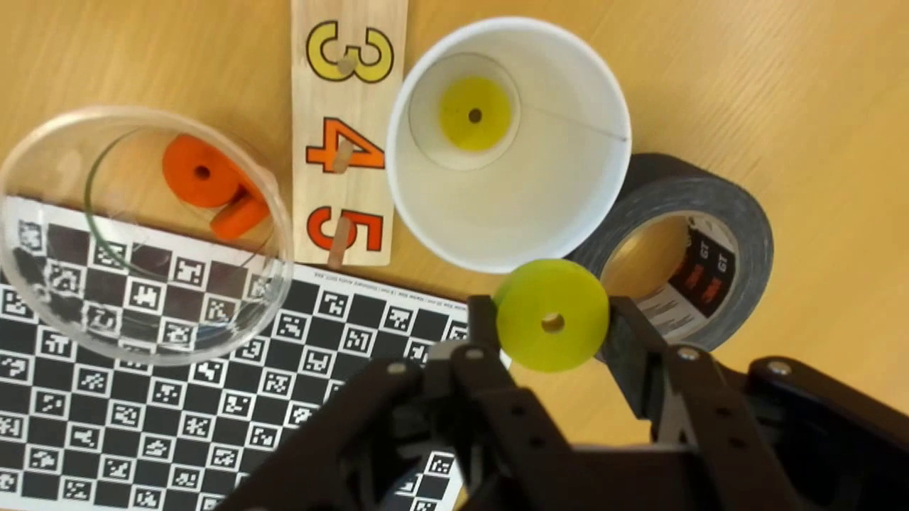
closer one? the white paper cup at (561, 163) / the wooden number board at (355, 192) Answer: white paper cup
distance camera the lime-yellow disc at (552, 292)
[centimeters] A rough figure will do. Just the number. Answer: 16
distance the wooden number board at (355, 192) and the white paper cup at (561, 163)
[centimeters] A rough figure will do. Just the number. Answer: 11
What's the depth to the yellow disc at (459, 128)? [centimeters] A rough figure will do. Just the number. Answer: 28
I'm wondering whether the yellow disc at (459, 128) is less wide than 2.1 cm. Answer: no
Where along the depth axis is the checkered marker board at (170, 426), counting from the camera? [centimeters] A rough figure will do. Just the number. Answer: 32
